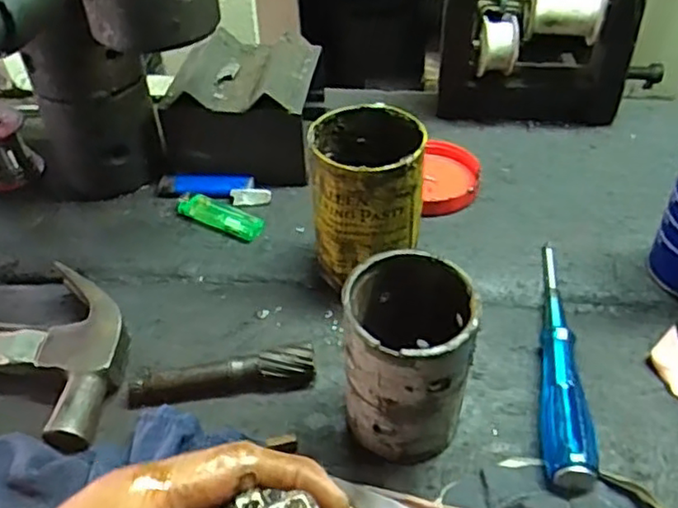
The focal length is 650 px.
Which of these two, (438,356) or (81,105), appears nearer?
(438,356)

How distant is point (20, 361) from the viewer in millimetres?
416

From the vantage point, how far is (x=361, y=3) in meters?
2.63

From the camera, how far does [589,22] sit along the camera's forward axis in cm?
54.5

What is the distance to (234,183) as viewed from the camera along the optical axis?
0.55m

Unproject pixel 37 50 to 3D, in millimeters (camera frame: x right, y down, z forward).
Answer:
(-226, -152, 485)

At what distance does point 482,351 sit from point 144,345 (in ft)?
0.76

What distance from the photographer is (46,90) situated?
0.50 m

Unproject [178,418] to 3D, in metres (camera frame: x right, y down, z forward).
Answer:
(-0.091, 0.094, 0.369)

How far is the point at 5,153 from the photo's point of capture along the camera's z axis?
573 millimetres

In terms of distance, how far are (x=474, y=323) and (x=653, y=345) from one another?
0.617 ft

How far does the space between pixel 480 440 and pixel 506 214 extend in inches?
8.42

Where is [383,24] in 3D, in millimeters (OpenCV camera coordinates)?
(179, -933, 2631)

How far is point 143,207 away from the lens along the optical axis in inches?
21.77

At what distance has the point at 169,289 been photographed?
1.596ft

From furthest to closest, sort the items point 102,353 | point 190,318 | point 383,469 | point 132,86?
point 132,86
point 190,318
point 102,353
point 383,469

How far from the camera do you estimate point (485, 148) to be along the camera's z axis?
0.60 meters

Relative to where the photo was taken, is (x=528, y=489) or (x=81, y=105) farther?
(x=81, y=105)

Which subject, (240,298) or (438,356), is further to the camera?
(240,298)

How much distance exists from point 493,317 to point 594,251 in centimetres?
10.6

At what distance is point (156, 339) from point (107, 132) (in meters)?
0.18

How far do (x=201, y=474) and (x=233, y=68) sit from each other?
0.40m

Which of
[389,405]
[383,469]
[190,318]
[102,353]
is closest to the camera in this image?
[389,405]
